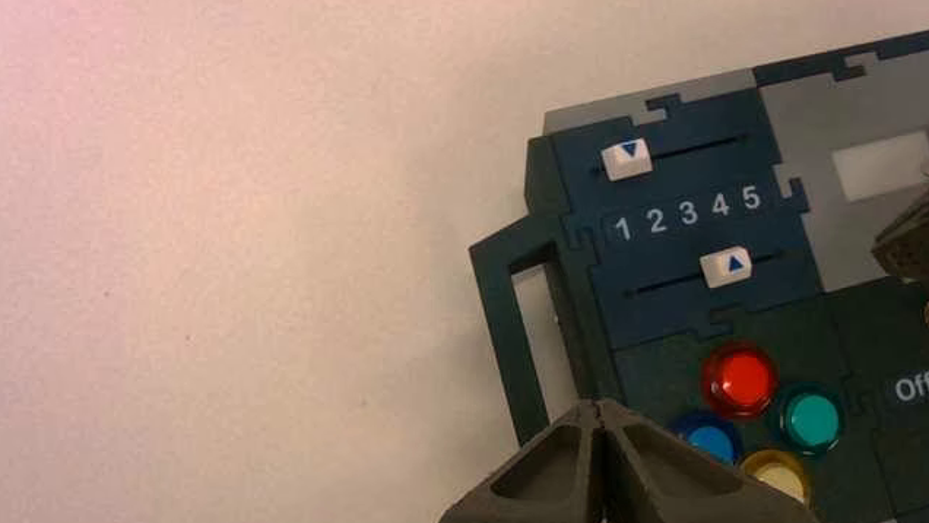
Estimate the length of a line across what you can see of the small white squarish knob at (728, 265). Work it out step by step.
Real size ≈ 2.0 cm
Edges: (703, 273), (751, 259)
Apparent size = √((751 − 703)² + (273 − 259)²) = 50 px
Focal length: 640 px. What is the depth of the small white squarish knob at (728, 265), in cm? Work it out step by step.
Distance from the camera = focal length × real size / apparent size = 640 × 2.0 / 50 = 25.6 cm
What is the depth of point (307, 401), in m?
0.338
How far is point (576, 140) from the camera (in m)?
0.280
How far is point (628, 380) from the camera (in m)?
0.267
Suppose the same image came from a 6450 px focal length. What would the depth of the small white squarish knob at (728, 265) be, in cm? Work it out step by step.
Distance from the camera = focal length × real size / apparent size = 6450 × 2.0 / 50 = 258.0 cm
